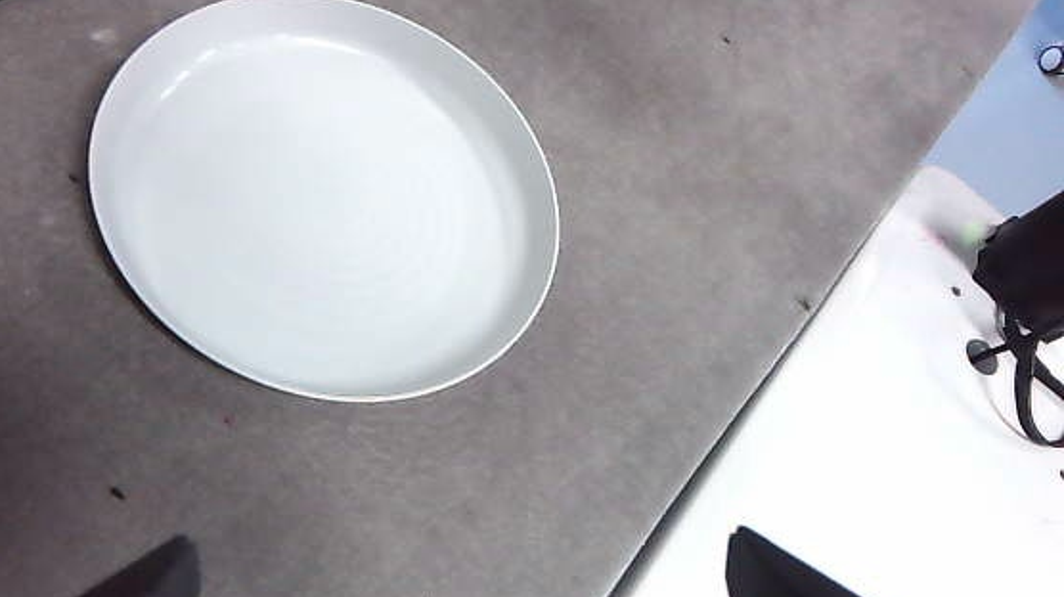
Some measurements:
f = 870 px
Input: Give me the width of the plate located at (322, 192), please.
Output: About 18.8 centimetres.
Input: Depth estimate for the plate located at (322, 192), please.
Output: Depth: 35.8 centimetres.
